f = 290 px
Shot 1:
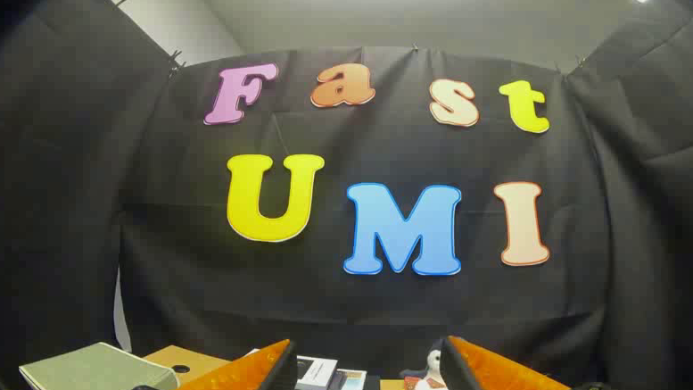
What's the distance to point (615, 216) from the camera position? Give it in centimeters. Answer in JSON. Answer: {"answer_cm": 68.2}
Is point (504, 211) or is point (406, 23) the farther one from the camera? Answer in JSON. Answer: {"answer": "point (406, 23)"}
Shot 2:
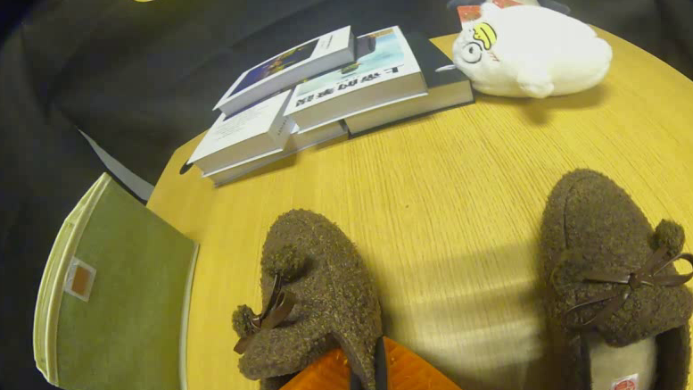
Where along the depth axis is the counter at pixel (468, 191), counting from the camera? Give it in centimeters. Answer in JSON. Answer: {"answer_cm": 24.1}
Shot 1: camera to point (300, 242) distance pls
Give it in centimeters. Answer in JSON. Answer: {"answer_cm": 88.2}
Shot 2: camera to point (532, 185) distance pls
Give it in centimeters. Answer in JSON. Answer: {"answer_cm": 21.6}
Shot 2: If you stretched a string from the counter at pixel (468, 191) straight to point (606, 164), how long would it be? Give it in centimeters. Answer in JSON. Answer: {"answer_cm": 14.3}
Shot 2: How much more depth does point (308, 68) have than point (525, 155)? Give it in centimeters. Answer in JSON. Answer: {"answer_cm": 13.8}
